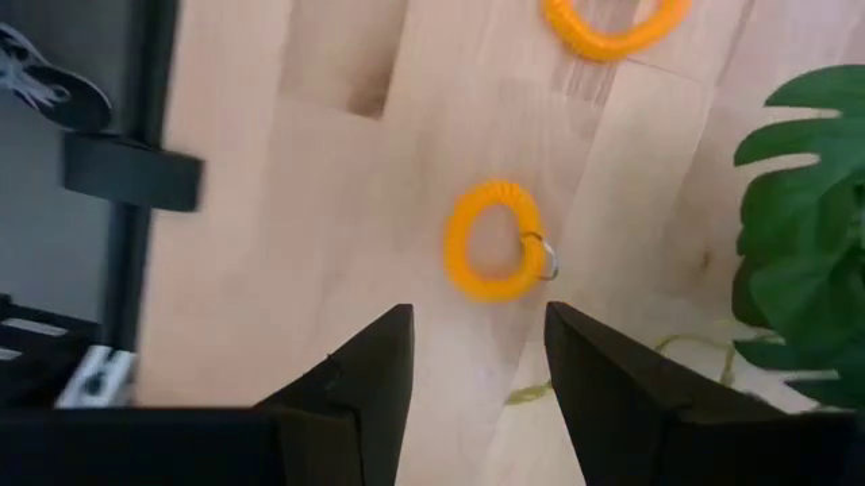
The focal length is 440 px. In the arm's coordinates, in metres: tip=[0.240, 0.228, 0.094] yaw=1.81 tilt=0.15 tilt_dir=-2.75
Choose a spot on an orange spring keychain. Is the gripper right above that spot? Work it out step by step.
Orange spring keychain: at (493, 193)
Going straight down, the gripper lands at: (461, 239)
Offset right in the picture ≈ 0.015 m
Offset up in the picture ≈ 0.022 m
Picture right, in the arm's axes = (cos(yaw), sin(yaw)) = (cos(1.81), sin(1.81)) = (-0.237, 0.972)
Picture up, in the arm's axes = (-sin(yaw), cos(yaw)) = (-0.972, -0.237)
Move = offset right × picture right + offset up × picture up = 0.015 × (-0.237, 0.972) + 0.022 × (-0.972, -0.237) = (-0.025, 0.009) m
New position = tip + move = (0.240, 0.228) + (-0.025, 0.009) = (0.215, 0.237) m
Distance to move = √((-0.025)² + 0.009²) = 0.027 m
Lined up (within 0.02 m)? 0.027 ≥ 0.02, so no
